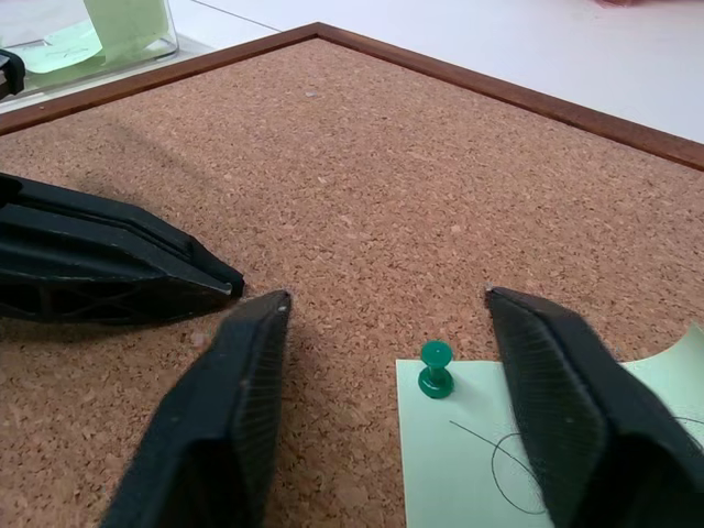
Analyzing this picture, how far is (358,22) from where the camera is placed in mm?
332

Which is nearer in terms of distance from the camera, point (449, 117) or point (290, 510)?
point (290, 510)

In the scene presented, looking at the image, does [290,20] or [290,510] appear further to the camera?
[290,20]

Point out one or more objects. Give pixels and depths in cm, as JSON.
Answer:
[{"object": "green pin", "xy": [436, 367], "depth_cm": 9.2}, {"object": "green note", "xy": [462, 468], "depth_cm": 8.7}]

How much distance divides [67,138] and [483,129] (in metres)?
0.185

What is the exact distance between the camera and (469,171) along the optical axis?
6.54 inches

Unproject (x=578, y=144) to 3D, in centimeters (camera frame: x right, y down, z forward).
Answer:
(9.8, -5.1, 18.0)

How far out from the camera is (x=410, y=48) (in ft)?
0.939

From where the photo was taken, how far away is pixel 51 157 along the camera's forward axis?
0.178 metres

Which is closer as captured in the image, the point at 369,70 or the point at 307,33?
the point at 369,70

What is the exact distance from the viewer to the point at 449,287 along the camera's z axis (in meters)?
0.123

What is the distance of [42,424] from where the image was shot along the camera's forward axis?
0.095 metres

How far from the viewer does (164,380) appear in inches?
4.05

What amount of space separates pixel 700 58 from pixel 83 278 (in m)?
0.355

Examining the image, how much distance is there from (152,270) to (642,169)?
0.583 ft

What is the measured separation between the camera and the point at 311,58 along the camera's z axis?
0.842ft

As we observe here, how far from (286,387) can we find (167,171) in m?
0.110

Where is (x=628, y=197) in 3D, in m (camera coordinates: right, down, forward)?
(0.102, -0.024, 0.153)
